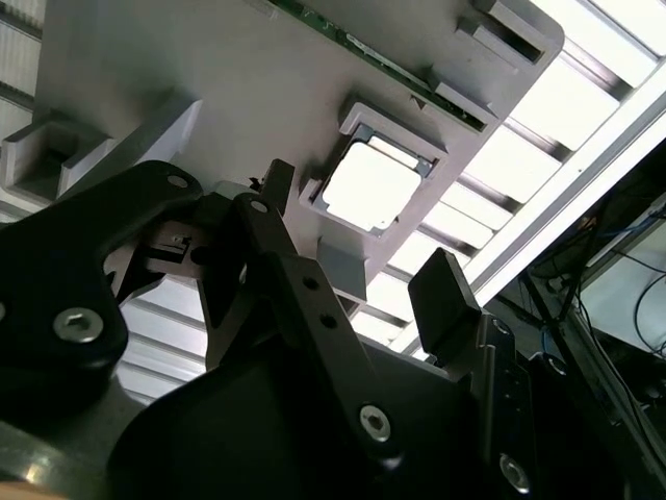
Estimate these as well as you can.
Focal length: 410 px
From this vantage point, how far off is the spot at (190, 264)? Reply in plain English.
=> Measured from the camera, the spot at (190, 264) is 10.3 cm away.
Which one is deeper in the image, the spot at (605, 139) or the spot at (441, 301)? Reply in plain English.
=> Of the spot at (441, 301) and the spot at (605, 139), the more remote from the camera is the spot at (605, 139).
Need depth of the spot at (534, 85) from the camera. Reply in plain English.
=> The distance from the camera to the spot at (534, 85) is 20.9 cm.
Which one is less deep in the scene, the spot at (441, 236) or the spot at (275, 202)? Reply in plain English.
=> In this photo, of the spot at (441, 236) and the spot at (275, 202), the one closer to the camera is the spot at (275, 202).
